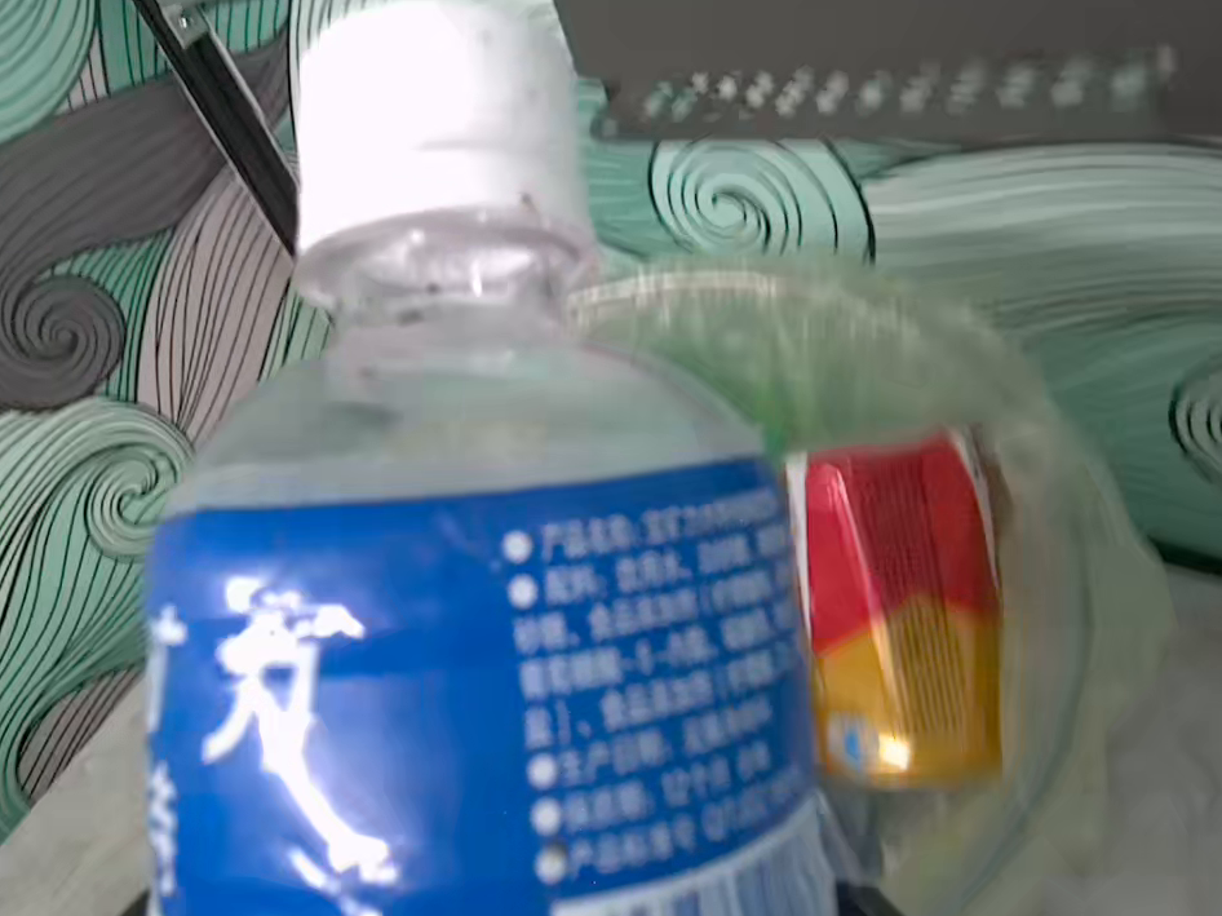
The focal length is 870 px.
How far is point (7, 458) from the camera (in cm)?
68.4
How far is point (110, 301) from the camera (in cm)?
72.3
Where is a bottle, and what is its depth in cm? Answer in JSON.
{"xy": [495, 895], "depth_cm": 6.7}
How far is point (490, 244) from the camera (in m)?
0.091
